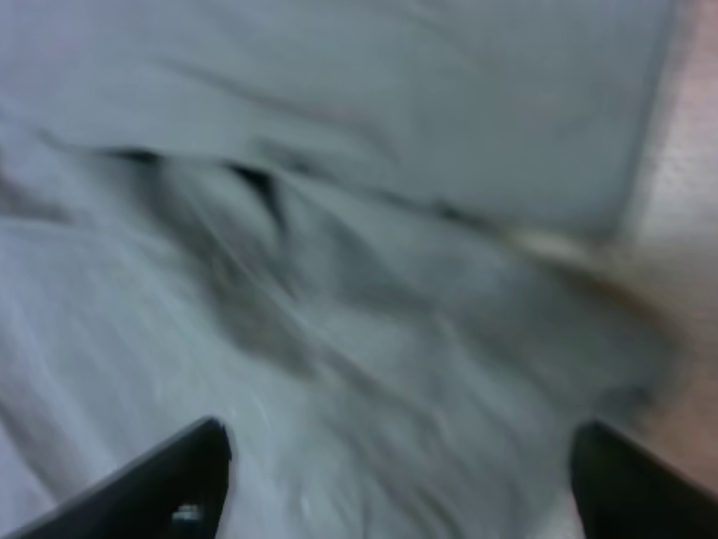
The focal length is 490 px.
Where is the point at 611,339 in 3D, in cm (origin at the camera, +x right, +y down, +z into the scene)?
(7.0, 1.9, 12.8)

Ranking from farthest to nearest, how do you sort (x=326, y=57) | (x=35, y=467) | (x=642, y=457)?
(x=35, y=467), (x=326, y=57), (x=642, y=457)

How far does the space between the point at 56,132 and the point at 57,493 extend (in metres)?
0.172

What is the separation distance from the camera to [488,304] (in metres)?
0.145

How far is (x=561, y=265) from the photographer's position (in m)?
0.135

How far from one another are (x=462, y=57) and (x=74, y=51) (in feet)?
0.633

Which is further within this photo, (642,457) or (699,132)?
(699,132)

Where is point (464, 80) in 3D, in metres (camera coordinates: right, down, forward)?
(0.033, -0.059, 0.149)

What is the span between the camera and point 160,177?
0.211m

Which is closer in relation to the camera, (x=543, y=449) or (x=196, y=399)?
(x=543, y=449)

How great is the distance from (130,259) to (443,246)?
0.466ft

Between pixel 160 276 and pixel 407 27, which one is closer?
pixel 407 27

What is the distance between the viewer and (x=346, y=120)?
0.554ft

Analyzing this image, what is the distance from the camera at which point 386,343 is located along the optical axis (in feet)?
0.524

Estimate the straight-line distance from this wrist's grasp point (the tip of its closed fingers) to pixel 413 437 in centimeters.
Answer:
6.4

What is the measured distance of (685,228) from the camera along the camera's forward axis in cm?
12.0

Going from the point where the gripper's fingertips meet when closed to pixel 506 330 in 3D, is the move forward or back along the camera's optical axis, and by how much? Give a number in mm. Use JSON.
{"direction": "forward", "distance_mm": 48}

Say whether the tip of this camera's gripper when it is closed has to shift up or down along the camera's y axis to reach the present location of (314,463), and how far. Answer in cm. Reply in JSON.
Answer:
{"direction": "down", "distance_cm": 3.4}

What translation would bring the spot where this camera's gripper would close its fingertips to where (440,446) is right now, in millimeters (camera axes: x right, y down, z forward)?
(18, 21, 56)

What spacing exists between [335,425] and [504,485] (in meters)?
0.059

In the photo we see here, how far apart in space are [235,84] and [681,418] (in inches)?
7.37

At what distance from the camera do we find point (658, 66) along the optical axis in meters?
0.123

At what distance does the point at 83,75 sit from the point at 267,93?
11.0 cm

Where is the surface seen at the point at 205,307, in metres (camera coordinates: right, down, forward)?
(-0.060, 0.015, 0.198)

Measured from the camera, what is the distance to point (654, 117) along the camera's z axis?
12.4 centimetres

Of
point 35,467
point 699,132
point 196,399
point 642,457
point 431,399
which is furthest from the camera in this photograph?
point 35,467

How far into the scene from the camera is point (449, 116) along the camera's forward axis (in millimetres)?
151
